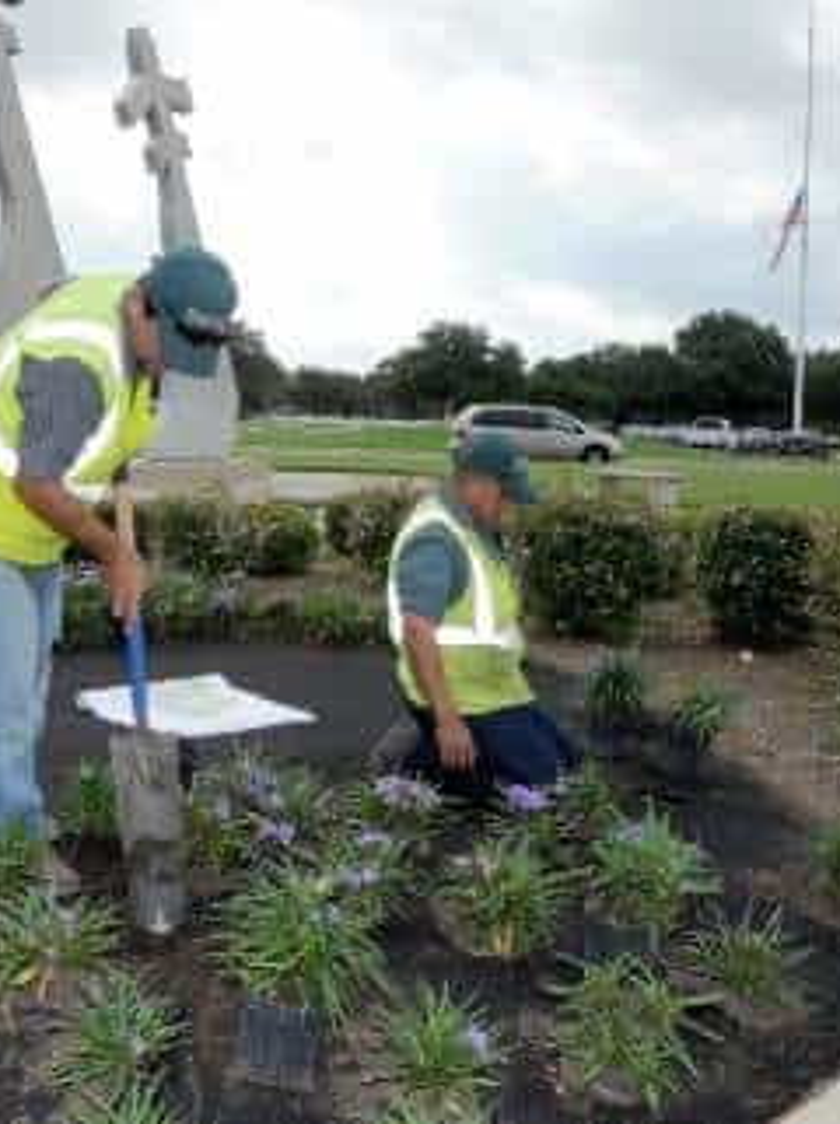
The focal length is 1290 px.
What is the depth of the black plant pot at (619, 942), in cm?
340.4
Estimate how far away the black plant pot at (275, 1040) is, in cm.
286.9
